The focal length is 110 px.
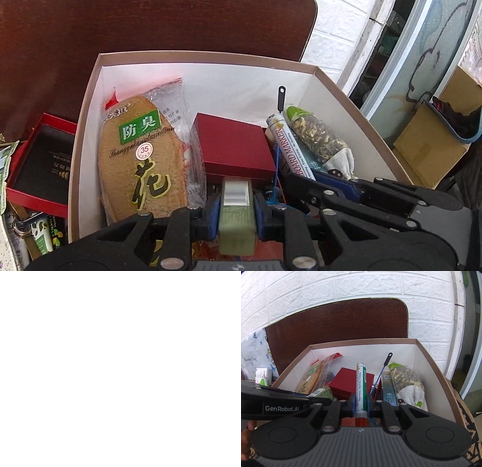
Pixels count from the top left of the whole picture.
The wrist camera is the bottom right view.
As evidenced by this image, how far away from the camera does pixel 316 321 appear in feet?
0.909

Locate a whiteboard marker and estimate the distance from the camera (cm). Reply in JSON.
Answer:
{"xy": [361, 384], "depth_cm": 14.2}

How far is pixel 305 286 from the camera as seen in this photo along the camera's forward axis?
0.247 metres

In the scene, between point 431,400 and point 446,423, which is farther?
point 431,400

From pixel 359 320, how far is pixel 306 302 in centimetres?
19.2

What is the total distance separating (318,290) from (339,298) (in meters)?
0.077

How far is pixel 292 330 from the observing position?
293 mm

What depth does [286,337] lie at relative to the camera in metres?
0.307

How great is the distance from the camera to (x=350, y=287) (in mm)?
257

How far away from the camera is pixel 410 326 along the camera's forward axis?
30.9 cm

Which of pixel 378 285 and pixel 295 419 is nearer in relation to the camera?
pixel 295 419

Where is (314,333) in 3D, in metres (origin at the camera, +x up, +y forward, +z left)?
(0.107, 0.296, 0.141)

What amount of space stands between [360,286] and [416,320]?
19.9 centimetres

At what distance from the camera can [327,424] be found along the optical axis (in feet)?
0.194

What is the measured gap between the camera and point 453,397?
10.8 centimetres

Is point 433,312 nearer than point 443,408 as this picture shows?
No

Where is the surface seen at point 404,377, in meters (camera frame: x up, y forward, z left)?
(-0.013, 0.191, -0.075)

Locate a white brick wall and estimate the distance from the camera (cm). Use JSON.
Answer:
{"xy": [346, 284], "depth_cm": 25.2}

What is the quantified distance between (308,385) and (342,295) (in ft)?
0.858
